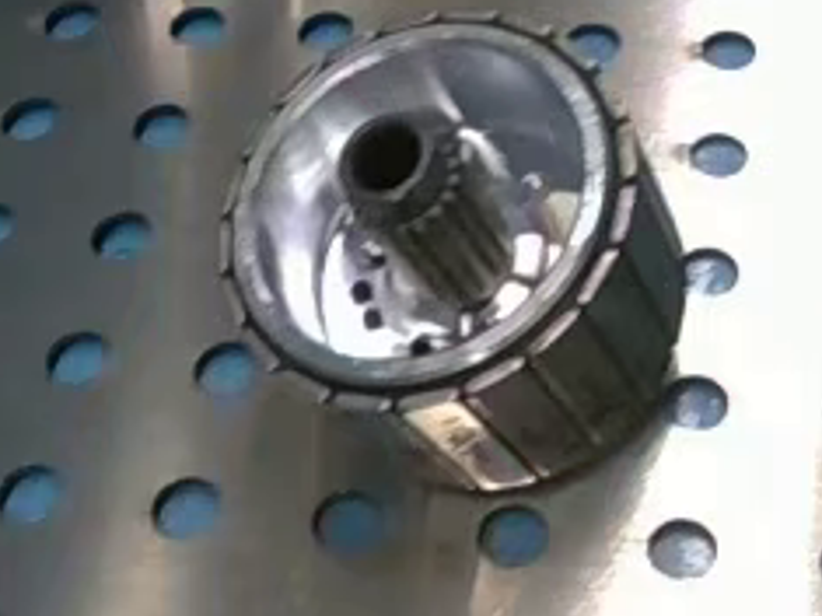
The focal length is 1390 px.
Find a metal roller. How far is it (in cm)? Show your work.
Position in the image: (452, 253)
Edge pixels: (274, 116), (667, 365)
Span in pixels = √((667 - 274)² + (365 - 116)²) = 465 px
Actual span ≈ 3.9 cm
Distance = focal length · actual span / span in pixels = 1390 · 3.9 / 465 = 11.7 cm
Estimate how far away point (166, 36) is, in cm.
15.0
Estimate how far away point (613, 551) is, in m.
0.116
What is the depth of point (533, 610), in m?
0.114
